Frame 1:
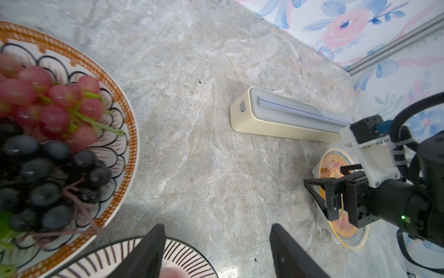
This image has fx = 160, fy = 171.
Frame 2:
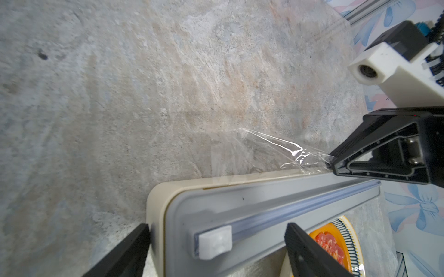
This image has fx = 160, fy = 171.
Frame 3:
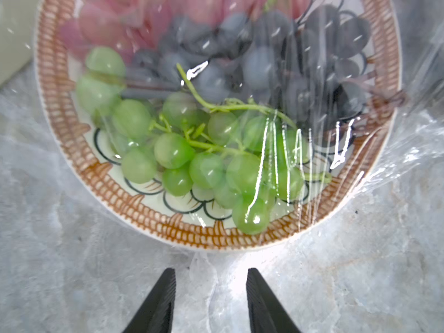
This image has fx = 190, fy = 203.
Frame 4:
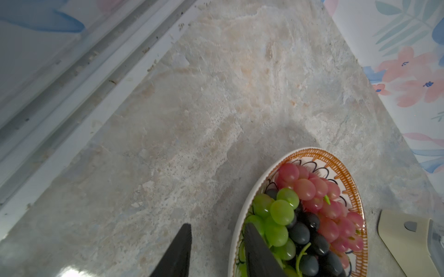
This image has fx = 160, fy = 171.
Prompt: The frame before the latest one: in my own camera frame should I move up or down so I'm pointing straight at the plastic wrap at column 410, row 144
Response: Should be up.

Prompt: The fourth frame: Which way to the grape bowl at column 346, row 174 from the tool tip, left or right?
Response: My answer: right.

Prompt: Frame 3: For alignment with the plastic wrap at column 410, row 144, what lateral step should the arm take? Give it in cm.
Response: Estimate: 15.3 centimeters right.

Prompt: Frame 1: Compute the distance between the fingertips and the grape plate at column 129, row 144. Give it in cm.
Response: 12.5 centimeters away.

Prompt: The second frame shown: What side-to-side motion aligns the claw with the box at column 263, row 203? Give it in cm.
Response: 3.2 centimeters right, approximately.

